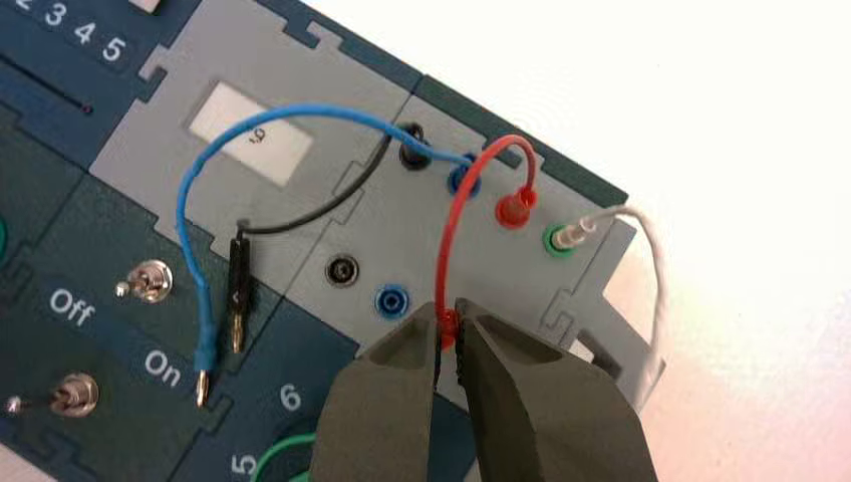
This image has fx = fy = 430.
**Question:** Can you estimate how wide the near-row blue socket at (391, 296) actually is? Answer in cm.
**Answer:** 1.4 cm.

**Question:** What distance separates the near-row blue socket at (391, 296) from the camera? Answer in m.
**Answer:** 0.173 m.

